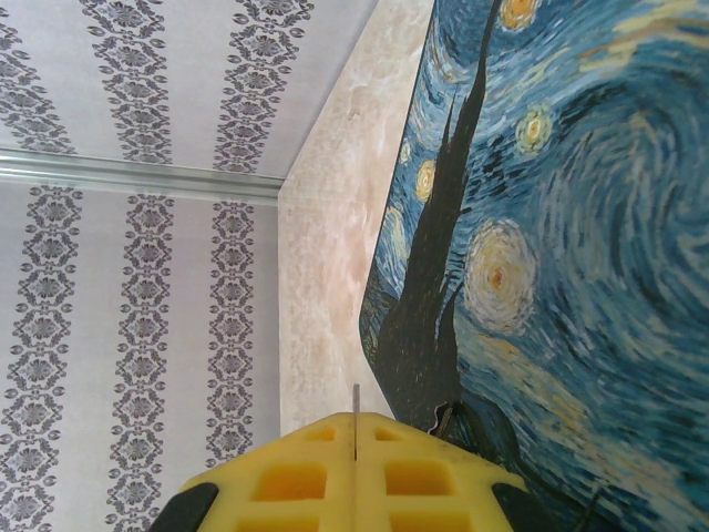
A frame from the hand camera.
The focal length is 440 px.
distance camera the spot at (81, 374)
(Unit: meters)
~0.637 m.
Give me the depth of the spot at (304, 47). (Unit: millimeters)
~461 mm.
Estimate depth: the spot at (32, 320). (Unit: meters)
~0.630 m.
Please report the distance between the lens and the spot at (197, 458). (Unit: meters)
~0.642 m.
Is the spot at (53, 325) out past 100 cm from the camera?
No.
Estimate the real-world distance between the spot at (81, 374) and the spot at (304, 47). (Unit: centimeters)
~55.3 cm.
